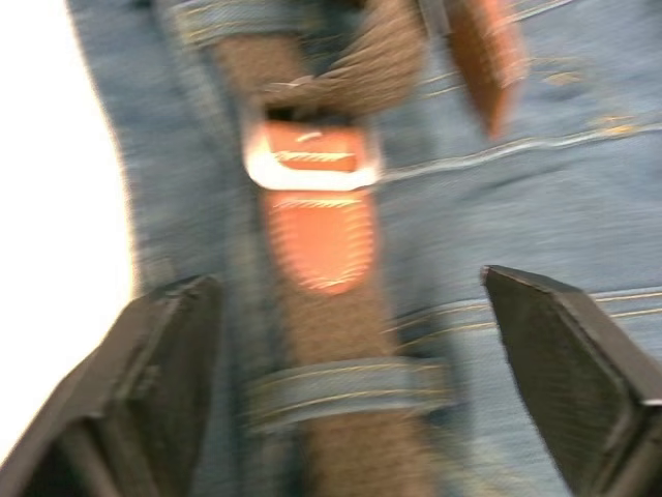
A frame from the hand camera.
What depth would a depth sensor at the camera report for the point at [583, 76]?
=> ~19.4 centimeters
I want the one farther from the camera, the point at [614, 428] or the point at [530, 327].
=> The point at [530, 327]
Estimate, in the real 3D scene, the distance from the point at [583, 76] to the point at [379, 345].
=> ~17.6 centimeters
Where along the depth axis is the point at [379, 345], counting from the camera?
=> ~11.0 centimeters
So how far away from us is the point at [563, 471] in this picture?
=> ~7.2 centimeters
Compute the depth of the point at [317, 325] in camera coordinates.
=> ~11.1 centimeters
